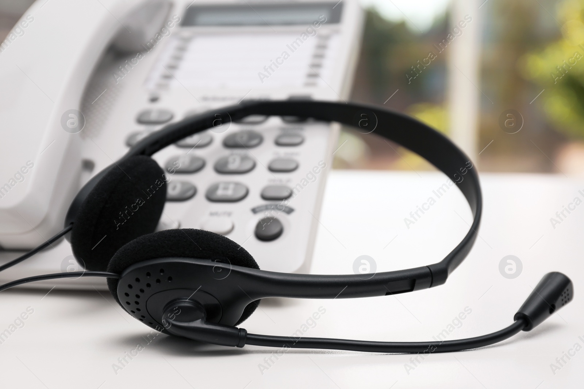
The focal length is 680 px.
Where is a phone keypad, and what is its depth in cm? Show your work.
Location: (229, 167)
Edges: (129, 135), (292, 191)
Size in pixels = sqrt((292 - 129)**2 + (191 - 135)**2) = 172 px
Actual size ~ 8.0 cm
Distance from the camera = focal length * actual size / size in pixels = 680 * 8.0 / 172 = 31.6 cm
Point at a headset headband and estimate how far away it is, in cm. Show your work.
Location: (385, 129)
Edges: (166, 126), (481, 205)
Size in pixels = sqrt((481 - 166)**2 + (205 - 126)**2) = 325 px
Actual size ~ 15.5 cm
Distance from the camera = focal length * actual size / size in pixels = 680 * 15.5 / 325 = 32.4 cm
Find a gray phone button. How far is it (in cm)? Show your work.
Location: (243, 139)
Edges: (223, 142), (262, 137)
Size in pixels = sqrt((262 - 223)**2 + (142 - 137)**2) = 39 px
Actual size ~ 2.0 cm
Distance from the camera = focal length * actual size / size in pixels = 680 * 2.0 / 39 = 34.9 cm
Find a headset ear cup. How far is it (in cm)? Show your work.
Location: (181, 249)
Edges: (116, 252), (252, 256)
Size in pixels = sqrt((252 - 116)**2 + (256 - 252)**2) = 136 px
Actual size ~ 4.5 cm
Distance from the camera = focal length * actual size / size in pixels = 680 * 4.5 / 136 = 22.5 cm
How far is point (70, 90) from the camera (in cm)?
31.1
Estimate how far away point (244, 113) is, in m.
0.342
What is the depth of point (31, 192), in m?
0.273
